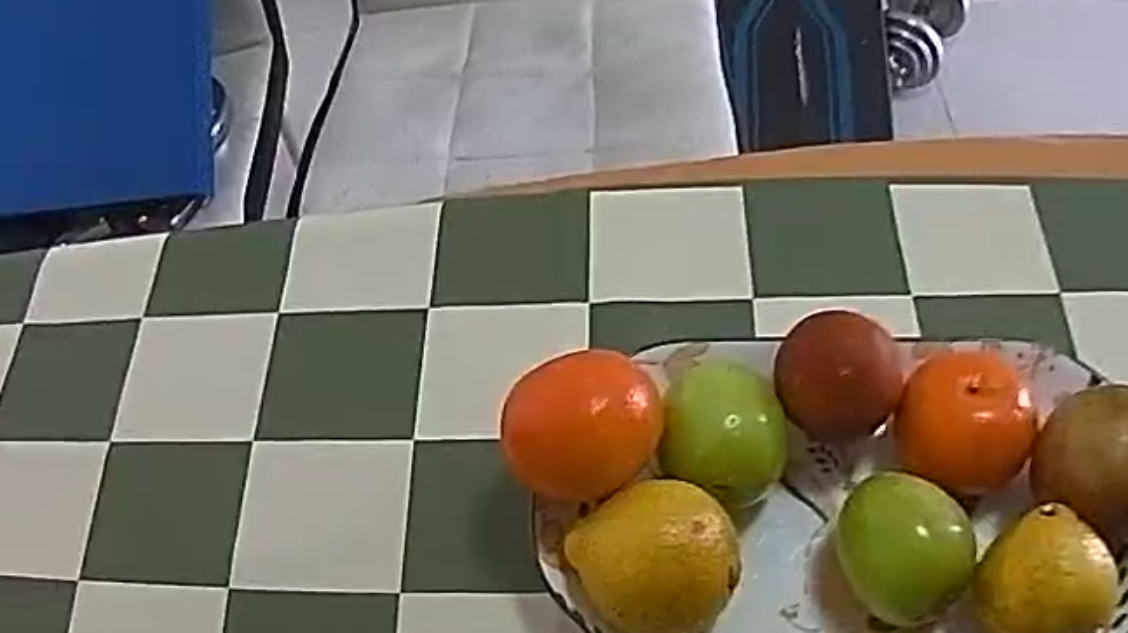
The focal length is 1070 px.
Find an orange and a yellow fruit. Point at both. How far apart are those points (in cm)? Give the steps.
Orange: pixel (583, 417), depth: about 40.4 cm
Yellow fruit: pixel (659, 558), depth: about 38.3 cm
Gap in the image plane: about 5.8 cm
Depth gap = 40.4 - 38.3 = 2.1 cm
Total distance = sqrt(gap in the image plane^2 + depth gap^2) = sqrt(5.8^2 + 2.1^2) = 6.2 cm
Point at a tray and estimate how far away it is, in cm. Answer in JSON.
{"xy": [795, 621], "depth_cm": 42.5}
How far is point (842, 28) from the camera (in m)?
1.548
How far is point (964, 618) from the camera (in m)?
0.421
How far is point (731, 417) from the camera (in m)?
0.427
